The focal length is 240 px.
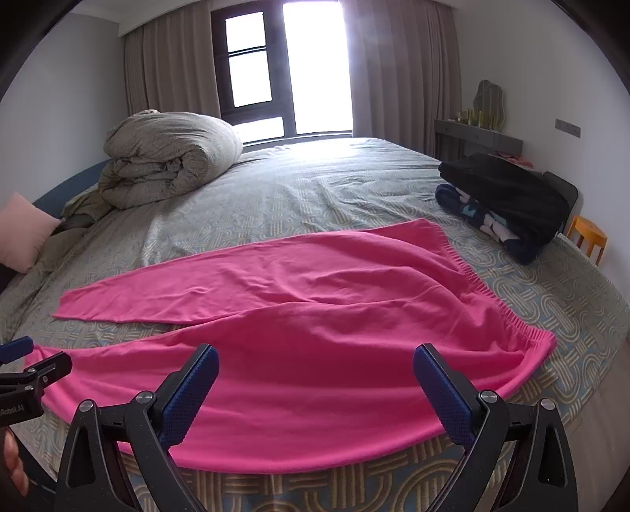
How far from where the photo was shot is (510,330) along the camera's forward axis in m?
0.206

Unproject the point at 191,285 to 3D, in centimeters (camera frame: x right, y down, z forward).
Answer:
(-19.9, 1.4, 35.1)

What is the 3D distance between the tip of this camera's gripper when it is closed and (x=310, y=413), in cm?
9.5

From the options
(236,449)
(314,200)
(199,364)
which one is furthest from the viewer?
(314,200)

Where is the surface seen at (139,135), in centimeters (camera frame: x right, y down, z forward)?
(-72.8, -57.9, 66.8)

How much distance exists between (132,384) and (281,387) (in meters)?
0.187

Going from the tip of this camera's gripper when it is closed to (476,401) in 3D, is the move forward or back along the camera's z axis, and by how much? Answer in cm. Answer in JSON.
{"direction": "back", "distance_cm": 6.5}

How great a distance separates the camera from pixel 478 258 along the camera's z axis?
1.089 feet

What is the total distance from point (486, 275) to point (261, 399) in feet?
1.107

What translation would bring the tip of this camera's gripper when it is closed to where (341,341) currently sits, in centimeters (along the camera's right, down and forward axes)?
(2.1, 2.2, 8.6)

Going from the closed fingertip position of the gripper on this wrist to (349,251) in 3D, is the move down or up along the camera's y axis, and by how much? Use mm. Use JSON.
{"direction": "up", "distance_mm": 75}

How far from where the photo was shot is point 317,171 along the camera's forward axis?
2.588 feet

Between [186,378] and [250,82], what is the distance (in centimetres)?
290.1

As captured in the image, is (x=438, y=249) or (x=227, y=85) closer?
(x=438, y=249)

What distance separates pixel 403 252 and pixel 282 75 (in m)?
2.650

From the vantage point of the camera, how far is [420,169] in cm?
76.6

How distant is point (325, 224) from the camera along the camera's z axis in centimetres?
46.8

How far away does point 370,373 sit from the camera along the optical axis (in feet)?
0.662

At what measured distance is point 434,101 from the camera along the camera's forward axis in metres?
1.962

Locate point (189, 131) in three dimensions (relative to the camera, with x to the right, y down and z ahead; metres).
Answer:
(-0.519, -0.591, 0.761)

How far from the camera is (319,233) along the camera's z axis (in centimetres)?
41.2

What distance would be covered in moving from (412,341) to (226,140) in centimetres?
116.9

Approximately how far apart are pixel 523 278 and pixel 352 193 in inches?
16.93

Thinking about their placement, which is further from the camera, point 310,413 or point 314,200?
point 314,200

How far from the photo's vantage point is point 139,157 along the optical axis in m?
0.730

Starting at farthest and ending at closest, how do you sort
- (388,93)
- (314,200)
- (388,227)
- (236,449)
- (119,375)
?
(388,93) > (314,200) > (388,227) > (119,375) > (236,449)

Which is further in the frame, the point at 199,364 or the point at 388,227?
the point at 388,227
